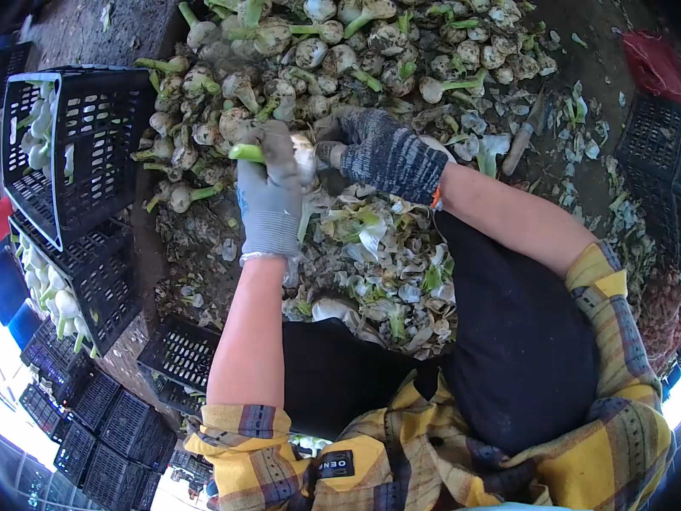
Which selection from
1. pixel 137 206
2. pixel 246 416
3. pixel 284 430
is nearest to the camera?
pixel 246 416

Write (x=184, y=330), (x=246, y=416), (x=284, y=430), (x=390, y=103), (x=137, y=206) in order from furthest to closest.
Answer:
1. (x=184, y=330)
2. (x=137, y=206)
3. (x=390, y=103)
4. (x=284, y=430)
5. (x=246, y=416)

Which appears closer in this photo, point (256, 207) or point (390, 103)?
point (256, 207)

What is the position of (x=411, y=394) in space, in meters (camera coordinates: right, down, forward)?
(0.101, 0.197, 0.324)

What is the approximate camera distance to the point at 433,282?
468mm

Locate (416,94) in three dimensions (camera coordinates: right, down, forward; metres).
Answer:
(0.137, -0.288, 0.391)

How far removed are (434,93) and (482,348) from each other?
388mm

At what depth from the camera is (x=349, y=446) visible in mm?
199

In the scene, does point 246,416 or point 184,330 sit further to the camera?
point 184,330

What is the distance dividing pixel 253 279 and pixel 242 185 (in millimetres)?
90

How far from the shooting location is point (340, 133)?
23.3cm

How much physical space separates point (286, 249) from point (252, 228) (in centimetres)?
3.6

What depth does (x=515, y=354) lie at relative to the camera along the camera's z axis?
0.136 metres

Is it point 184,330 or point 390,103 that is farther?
point 184,330

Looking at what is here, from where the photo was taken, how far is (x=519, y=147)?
15.85 inches

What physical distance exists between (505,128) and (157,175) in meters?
0.781

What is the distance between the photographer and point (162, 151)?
40.9 cm

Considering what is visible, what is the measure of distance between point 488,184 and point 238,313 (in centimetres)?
24.9

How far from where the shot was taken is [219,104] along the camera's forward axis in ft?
1.172

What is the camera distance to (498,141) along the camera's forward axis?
41.5cm

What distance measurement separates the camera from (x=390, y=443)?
0.667ft

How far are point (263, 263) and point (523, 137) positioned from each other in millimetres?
528

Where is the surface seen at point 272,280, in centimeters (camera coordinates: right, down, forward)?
(-6.2, 2.3, 23.3)
